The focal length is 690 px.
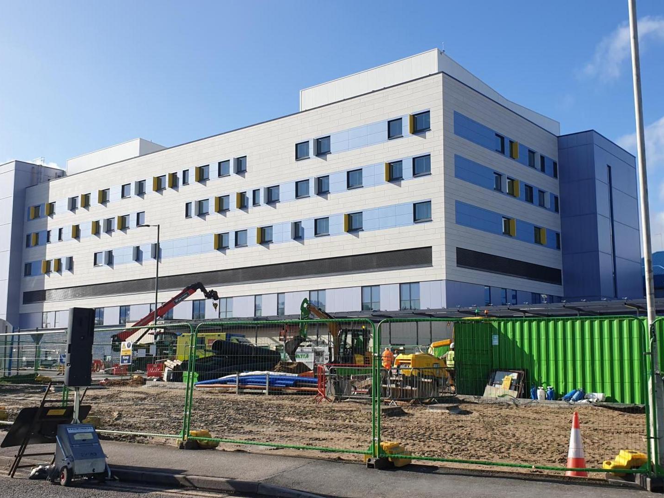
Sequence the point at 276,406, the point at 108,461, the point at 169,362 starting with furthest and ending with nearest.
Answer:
the point at 276,406, the point at 169,362, the point at 108,461

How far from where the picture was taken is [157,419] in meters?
14.0

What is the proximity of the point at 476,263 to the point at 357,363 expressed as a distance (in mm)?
20896

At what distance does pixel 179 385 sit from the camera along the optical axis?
44.8 feet

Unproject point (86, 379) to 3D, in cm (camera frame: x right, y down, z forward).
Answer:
(-366, 195, 1046)

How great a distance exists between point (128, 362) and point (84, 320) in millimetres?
6242

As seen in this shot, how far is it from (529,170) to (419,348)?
25097mm

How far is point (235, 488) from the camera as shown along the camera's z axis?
30.2 feet

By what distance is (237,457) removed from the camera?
36.2ft

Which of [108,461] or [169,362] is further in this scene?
[169,362]

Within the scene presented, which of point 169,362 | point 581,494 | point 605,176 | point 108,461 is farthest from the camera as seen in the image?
point 605,176

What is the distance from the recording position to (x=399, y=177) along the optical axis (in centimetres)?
4489

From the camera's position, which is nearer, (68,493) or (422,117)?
(68,493)

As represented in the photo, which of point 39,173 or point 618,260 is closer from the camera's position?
point 618,260

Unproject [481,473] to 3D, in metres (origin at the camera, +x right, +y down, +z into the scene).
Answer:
(2.12, 3.17, 9.69)

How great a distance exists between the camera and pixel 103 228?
210ft

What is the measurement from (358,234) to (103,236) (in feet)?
93.9

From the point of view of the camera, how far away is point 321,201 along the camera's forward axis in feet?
160

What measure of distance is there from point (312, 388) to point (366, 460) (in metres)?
11.8

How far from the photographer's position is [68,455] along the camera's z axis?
9.85m

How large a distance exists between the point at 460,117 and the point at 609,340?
27.1 meters

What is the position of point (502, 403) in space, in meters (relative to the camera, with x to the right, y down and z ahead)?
(5.05, 4.57, 20.26)

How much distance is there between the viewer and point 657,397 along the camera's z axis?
8742 millimetres
